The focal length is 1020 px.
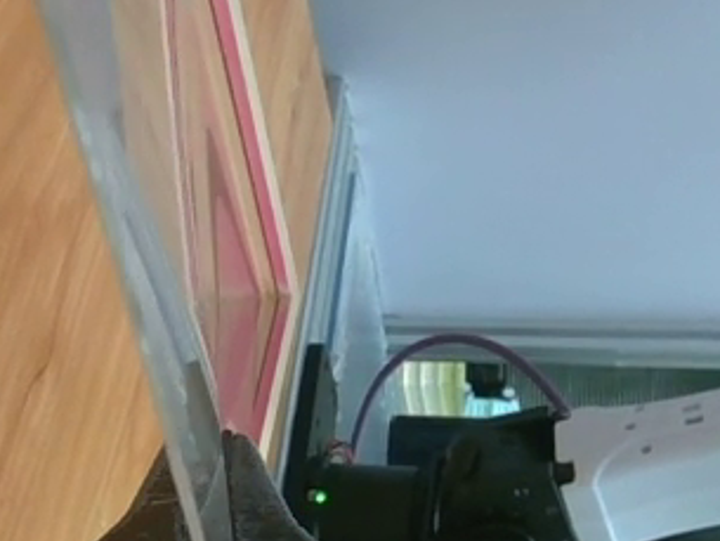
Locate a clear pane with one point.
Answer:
(109, 107)

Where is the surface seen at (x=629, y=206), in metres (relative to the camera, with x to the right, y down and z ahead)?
(0.201, -0.047, 0.815)

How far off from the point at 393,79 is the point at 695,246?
0.945 ft

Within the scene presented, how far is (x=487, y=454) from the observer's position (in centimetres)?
53.7

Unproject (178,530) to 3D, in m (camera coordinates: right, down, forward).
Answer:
(-0.018, 0.026, 0.098)

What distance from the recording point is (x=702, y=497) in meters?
0.509

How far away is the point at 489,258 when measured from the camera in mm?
871

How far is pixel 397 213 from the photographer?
0.839 metres

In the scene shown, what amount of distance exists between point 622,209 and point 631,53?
148mm

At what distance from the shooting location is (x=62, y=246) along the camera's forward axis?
0.272 metres

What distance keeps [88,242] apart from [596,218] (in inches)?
23.50

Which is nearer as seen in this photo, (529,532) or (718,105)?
(529,532)

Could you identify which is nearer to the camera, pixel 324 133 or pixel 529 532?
pixel 529 532

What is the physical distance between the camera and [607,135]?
29.93 inches

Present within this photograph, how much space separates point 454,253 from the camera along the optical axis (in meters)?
0.872

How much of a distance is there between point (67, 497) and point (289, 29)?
33.3cm

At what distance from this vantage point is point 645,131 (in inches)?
29.73

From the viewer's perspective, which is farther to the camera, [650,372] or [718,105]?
[650,372]
